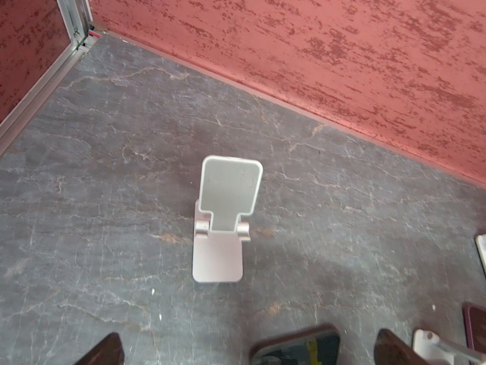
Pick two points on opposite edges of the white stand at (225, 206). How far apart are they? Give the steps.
Physical span ≈ 15.7 cm
Endpoints: (212, 282), (234, 157)
Span in pixels = √((234 - 212)² + (282 - 157)²) = 127 px
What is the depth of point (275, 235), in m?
0.384
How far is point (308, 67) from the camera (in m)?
0.458
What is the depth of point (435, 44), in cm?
38.1
